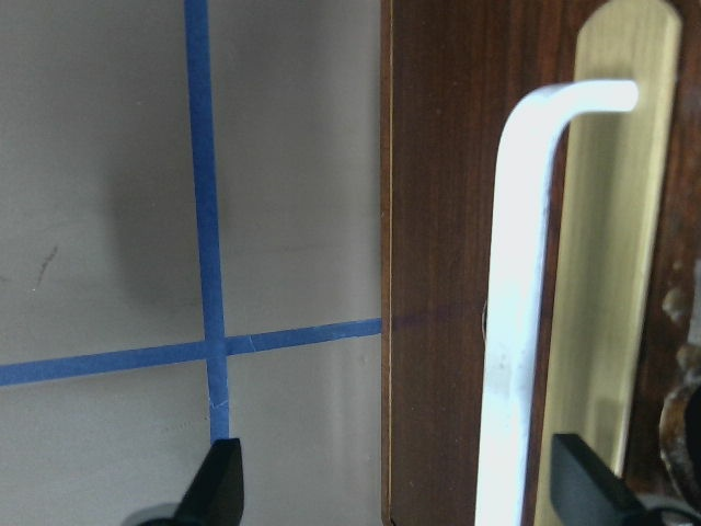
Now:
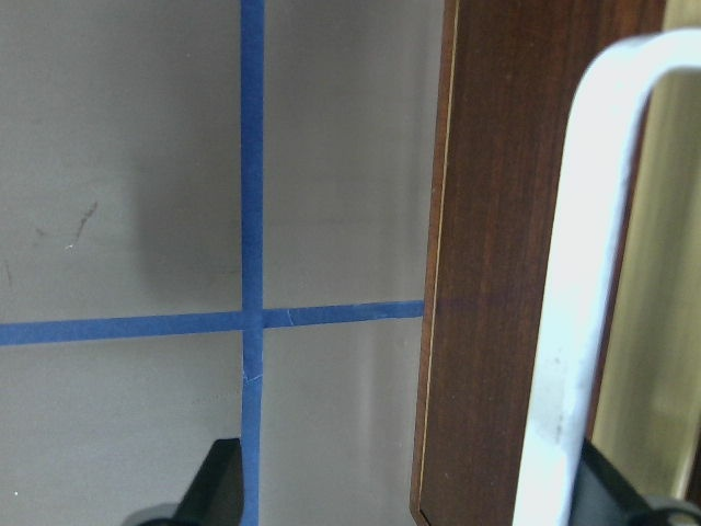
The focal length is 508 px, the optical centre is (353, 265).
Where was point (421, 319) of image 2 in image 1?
[379, 336]
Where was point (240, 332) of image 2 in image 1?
[204, 361]
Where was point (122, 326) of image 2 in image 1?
[87, 363]
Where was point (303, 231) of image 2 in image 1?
[260, 261]
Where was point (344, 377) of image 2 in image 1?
[309, 397]
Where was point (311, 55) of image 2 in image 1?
[257, 96]
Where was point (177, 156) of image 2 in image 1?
[133, 197]
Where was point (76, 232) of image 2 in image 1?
[37, 276]
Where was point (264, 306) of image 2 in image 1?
[226, 334]
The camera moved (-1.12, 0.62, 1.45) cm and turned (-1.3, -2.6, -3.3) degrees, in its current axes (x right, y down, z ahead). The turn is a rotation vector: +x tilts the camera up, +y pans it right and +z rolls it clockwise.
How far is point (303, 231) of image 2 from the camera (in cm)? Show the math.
Same point in image 1: (260, 261)
Lens distortion: small
Corrected for the turn = (260, 261) rotated by (1.3, 2.6, 3.3) degrees = (284, 245)
Disparity in x = 284 - 303 = -19 px
Pixels from centre = 284 - 353 = -69 px
Depth = (focal length · move right - pixels from centre · move ahead) / disparity = (508 · (-1.12) - (-69) · 1.45) / (-19) = (-568.96 - (-100.05)) / (-19) = -468.91 / (-19) = 24.7 cm
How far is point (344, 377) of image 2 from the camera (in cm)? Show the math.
Same point in image 1: (309, 397)
Lens distortion: small
Corrected for the turn = (309, 397) rotated by (1.3, 2.6, 3.3) degrees = (325, 382)
Disparity in x = 325 - 344 = -19 px
Pixels from centre = 325 - 353 = -28 px
Depth = (focal length · move right - pixels from centre · move ahead) / disparity = (508 · (-1.12) - (-28) · 1.45) / (-19) = (-568.96 - (-40.6)) / (-19) = -528.36 / (-19) = 27.8 cm
